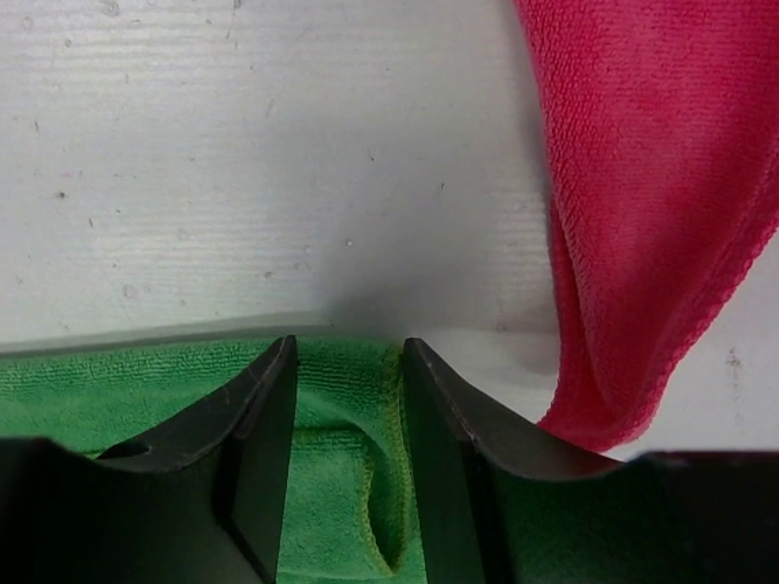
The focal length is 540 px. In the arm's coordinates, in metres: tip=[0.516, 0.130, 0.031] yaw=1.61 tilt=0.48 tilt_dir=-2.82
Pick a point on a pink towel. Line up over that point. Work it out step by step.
Pink towel: at (653, 41)
Going straight down, the gripper lands at: (357, 321)
Error right in the picture ≈ 0.062 m
Error up in the picture ≈ 0.078 m
Picture right, in the arm's axes = (cos(yaw), sin(yaw)) = (cos(1.61), sin(1.61)) = (-0.039, 0.999)
Picture up, in the arm's axes = (-sin(yaw), cos(yaw)) = (-0.999, -0.039)
Move = error right × picture right + error up × picture up = 0.062 × (-0.039, 0.999) + 0.078 × (-0.999, -0.039) = (-0.080, 0.059) m
Goal = tip + move = (0.516, 0.130) + (-0.080, 0.059) = (0.436, 0.189) m
Distance to move = √((-0.080)² + 0.059²) = 0.099 m
Lined up before the move (within 0.02 m)? 0.099 ≥ 0.02, so no
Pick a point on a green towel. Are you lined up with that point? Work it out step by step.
Green towel: at (350, 531)
Going straight down, the gripper lands at: (357, 321)
Error right in the picture ≈ 0.000 m
Error up in the picture ≈ -0.067 m
Picture right, in the arm's axes = (cos(yaw), sin(yaw)) = (cos(1.61), sin(1.61)) = (-0.039, 0.999)
Picture up, in the arm's axes = (-sin(yaw), cos(yaw)) = (-0.999, -0.039)
Move = error right × picture right + error up × picture up = 0.000 × (-0.039, 0.999) + (-0.067) × (-0.999, -0.039) = (0.067, 0.003) m
Goal = tip + move = (0.516, 0.130) + (0.067, 0.003) = (0.583, 0.133) m
Distance to move = √(0.067² + 0.003²) = 0.067 m
Lined up (within 0.02 m)? 0.067 ≥ 0.02, so no
